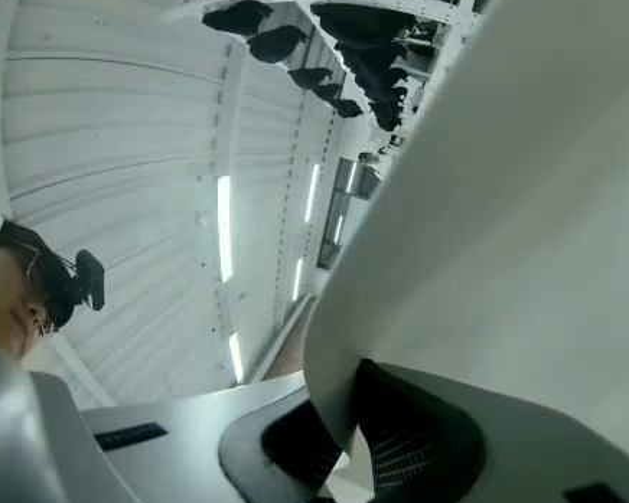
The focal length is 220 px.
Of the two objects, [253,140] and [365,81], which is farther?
[253,140]

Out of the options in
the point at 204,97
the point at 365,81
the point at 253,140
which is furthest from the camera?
the point at 253,140

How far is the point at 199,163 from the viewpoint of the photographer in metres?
2.23

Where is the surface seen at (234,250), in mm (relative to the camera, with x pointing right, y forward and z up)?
(-1266, 3429, 27)

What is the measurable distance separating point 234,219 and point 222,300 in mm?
1262

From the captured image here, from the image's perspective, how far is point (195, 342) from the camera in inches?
116.56

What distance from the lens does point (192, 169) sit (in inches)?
85.18

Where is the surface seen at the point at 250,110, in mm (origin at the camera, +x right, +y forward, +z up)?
(-898, 2625, 1853)

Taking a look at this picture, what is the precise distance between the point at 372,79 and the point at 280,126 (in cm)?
300.6

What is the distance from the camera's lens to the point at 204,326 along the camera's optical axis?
3110 mm

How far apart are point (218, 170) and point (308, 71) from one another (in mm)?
1707

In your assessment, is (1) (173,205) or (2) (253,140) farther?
(2) (253,140)

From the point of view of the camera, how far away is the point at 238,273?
3746 mm

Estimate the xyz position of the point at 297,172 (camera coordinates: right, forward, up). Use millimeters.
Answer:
(-387, 4622, 1712)

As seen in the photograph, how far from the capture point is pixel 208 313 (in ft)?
10.33

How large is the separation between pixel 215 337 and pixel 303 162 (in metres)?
3.90

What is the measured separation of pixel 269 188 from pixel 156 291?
8.044ft

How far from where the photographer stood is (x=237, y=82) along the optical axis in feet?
6.40

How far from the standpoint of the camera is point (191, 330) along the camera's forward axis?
2.83 metres

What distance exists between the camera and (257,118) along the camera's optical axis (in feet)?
9.32

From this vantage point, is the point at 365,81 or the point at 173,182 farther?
the point at 173,182

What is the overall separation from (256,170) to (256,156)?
8.90 inches

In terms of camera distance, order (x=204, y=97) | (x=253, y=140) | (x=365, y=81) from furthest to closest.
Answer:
(x=253, y=140), (x=204, y=97), (x=365, y=81)
